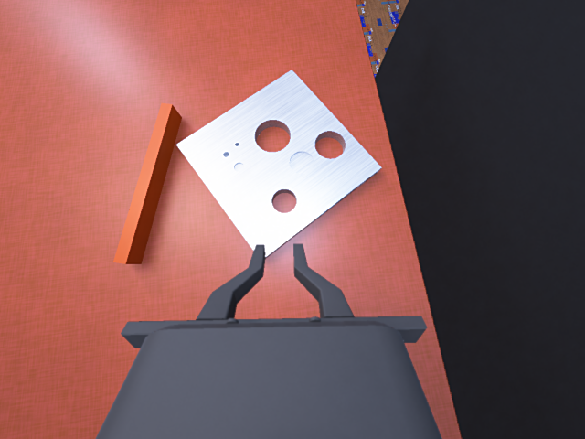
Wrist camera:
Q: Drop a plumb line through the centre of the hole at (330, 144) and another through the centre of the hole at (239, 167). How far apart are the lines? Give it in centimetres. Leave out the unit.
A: 11.6
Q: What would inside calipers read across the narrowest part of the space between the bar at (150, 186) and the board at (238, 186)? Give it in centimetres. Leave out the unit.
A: 1.2
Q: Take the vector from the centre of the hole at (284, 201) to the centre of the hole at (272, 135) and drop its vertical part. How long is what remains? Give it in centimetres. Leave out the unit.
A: 8.6
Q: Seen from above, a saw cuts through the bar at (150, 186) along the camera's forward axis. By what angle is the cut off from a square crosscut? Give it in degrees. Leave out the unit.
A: 82
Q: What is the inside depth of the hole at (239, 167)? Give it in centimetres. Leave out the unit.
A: 0.3
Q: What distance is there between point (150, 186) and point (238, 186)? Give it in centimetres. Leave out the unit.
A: 10.0
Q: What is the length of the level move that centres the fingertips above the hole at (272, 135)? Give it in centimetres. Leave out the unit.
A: 14.9
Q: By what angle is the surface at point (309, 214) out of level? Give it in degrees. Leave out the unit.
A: 1
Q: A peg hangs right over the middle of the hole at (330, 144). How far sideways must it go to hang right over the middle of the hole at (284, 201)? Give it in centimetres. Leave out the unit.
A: 9.2
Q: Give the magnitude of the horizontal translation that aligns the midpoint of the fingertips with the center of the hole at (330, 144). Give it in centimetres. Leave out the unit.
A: 14.7
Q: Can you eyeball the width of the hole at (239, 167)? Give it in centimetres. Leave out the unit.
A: 1.3
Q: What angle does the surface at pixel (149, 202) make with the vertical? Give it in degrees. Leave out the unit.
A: 0
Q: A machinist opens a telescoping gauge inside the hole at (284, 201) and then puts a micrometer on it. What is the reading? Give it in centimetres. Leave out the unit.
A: 3.0
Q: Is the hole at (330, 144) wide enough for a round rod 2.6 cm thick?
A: Yes.
